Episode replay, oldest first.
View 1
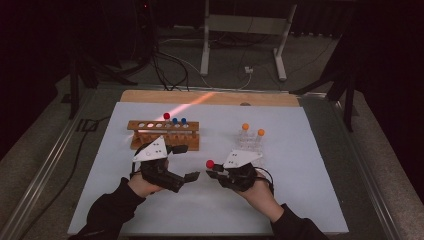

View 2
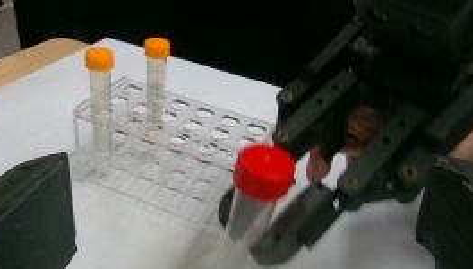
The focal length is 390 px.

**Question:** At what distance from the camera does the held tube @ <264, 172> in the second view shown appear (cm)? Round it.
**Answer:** 14

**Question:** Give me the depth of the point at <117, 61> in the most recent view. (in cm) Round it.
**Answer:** 57

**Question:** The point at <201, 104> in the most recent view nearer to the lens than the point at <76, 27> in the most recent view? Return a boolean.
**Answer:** true

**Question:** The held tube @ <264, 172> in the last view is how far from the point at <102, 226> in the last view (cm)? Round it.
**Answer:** 21

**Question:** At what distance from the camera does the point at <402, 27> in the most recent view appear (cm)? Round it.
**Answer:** 17

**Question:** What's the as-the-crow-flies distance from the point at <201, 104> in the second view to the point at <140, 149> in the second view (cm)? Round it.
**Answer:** 7

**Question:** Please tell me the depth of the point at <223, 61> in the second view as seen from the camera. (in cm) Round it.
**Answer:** 113

